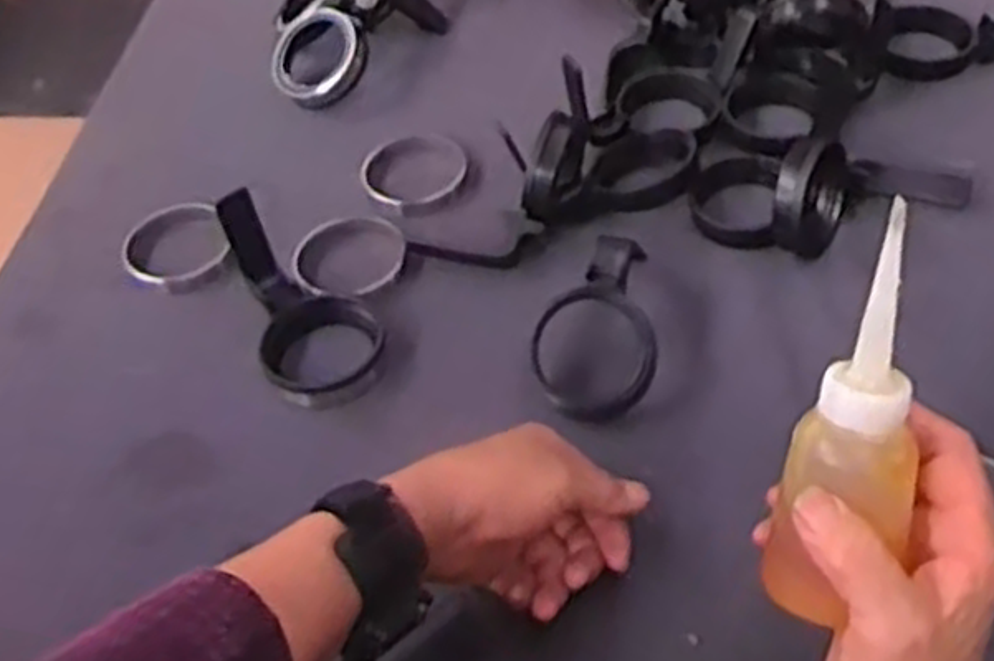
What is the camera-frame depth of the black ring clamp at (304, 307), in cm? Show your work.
Edges: (214, 206), (376, 368)
Actual span across the line of sight ≈ 13.4 cm
Apparent span = √((376 - 214)² + (368 - 206)²) = 229 px
Focal length ≈ 1140 px
Distance = focal length · actual span / apparent span = 1140 · 13.4 / 229 = 66.7 cm
